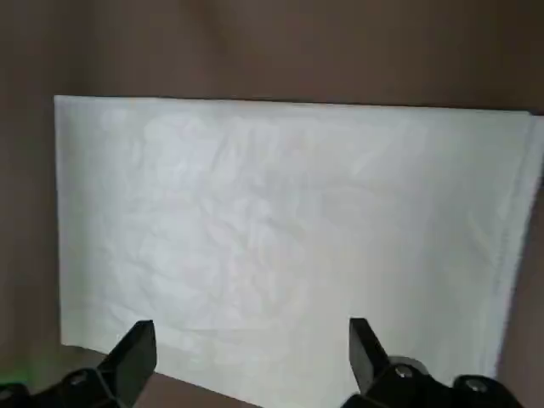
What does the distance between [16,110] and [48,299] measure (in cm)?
36.7

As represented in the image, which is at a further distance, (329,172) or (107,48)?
(107,48)

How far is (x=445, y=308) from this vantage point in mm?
411

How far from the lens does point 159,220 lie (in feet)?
1.754

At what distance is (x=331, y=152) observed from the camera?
1.418ft

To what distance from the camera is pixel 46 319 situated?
2.155 feet

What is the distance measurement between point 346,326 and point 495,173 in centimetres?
26.8

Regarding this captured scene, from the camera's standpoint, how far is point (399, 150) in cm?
40.4

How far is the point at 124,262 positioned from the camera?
0.571 metres

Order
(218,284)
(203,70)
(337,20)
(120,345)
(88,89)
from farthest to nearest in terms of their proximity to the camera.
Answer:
(88,89) > (218,284) > (203,70) > (337,20) > (120,345)

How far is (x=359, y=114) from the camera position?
1.360 feet

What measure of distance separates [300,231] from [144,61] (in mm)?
355

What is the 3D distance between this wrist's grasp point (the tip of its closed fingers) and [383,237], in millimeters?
308

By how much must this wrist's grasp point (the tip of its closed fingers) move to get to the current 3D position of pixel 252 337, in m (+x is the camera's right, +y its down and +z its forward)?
(-0.024, 0.149, 0.352)

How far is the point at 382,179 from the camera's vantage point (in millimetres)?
415

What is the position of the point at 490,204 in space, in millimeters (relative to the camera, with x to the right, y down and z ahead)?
(253, -1, 381)

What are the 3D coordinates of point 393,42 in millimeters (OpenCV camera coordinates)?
(145, -196, 392)

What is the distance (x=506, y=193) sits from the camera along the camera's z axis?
0.374m

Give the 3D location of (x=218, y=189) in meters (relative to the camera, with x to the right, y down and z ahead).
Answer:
(-0.082, -0.024, 0.492)

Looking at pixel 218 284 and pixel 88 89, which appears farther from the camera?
pixel 88 89

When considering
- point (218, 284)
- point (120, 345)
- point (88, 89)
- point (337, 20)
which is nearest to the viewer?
point (120, 345)

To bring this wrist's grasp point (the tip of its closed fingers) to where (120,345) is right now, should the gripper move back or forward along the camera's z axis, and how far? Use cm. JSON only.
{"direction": "back", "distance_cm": 3.9}

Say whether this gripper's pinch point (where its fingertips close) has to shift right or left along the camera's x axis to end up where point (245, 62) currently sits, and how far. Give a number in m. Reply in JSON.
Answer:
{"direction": "left", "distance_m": 0.030}

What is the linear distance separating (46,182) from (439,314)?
0.686 m

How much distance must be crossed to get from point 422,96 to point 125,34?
0.448 metres

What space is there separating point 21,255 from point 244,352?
1.635ft

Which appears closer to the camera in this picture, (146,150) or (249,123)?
(249,123)
